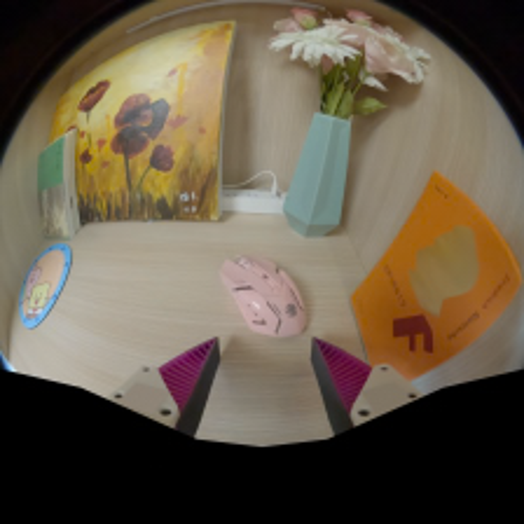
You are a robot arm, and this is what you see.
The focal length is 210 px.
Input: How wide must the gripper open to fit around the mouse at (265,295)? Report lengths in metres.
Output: 0.063 metres.
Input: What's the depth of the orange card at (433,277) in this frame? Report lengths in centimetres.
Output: 12.1 centimetres.
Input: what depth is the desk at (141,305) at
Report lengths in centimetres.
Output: 21.5 centimetres.
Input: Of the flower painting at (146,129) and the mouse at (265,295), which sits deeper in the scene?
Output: The flower painting.
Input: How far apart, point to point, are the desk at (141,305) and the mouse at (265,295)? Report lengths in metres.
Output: 0.153 metres.
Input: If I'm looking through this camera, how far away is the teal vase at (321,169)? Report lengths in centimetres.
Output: 24.4 centimetres.
